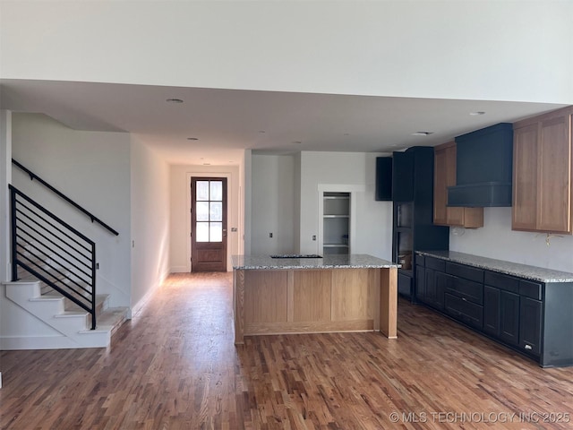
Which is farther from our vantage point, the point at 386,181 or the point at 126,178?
the point at 386,181

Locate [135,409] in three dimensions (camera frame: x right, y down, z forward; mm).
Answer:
(-1109, 1432, 2773)

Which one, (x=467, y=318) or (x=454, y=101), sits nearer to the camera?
(x=454, y=101)

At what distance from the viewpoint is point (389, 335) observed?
4.32m

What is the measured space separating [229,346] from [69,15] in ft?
11.0

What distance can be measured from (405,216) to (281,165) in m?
2.32

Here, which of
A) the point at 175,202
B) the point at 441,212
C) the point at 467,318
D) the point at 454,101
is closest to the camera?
the point at 454,101

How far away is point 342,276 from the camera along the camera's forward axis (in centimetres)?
454

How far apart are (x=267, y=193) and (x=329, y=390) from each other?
416 cm

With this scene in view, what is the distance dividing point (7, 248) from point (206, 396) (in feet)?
8.46

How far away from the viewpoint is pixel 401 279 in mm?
6273

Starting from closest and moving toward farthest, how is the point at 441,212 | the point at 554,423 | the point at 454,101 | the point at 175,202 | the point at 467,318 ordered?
the point at 554,423, the point at 454,101, the point at 467,318, the point at 441,212, the point at 175,202

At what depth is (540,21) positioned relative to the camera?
335 centimetres

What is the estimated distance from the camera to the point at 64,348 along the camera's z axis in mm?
3957

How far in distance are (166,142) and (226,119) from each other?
1903 mm

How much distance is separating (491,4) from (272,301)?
3632mm

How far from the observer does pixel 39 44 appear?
115 inches

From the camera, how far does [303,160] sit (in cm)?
633

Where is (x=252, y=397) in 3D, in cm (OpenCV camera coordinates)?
(-26, 143, 295)

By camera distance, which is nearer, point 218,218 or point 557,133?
point 557,133

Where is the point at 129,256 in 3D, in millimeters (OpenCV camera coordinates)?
(-2084, 552, 5004)

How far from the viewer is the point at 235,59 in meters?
3.07

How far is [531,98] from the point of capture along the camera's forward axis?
3.38m
